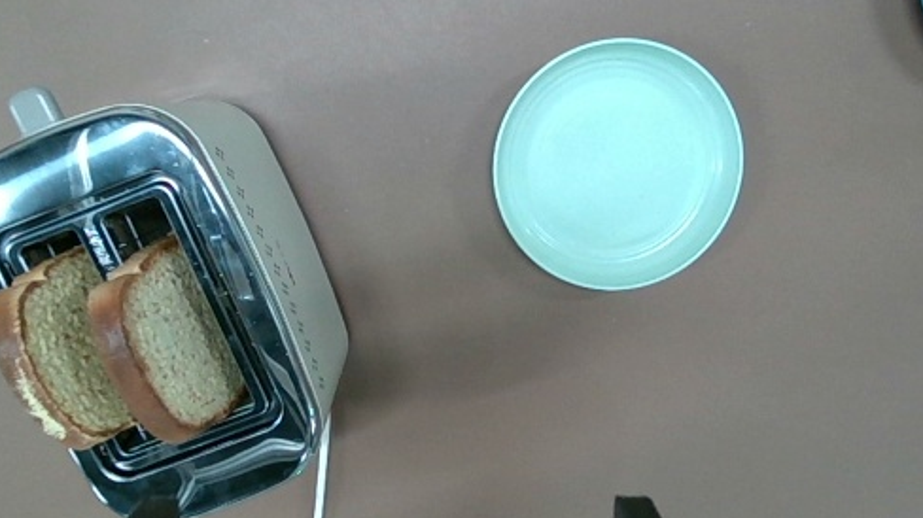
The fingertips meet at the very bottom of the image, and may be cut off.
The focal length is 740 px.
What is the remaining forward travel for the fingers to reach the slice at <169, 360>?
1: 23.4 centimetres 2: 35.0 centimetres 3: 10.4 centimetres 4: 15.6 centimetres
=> 1
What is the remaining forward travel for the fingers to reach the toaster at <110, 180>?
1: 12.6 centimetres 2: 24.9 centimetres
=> 2
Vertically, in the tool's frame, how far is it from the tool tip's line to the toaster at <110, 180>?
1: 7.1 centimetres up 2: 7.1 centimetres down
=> 1
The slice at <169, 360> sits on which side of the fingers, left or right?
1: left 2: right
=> 1
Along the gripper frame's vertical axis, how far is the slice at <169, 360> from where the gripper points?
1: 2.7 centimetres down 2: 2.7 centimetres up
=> 1
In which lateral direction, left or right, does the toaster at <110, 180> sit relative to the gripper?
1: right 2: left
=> 2
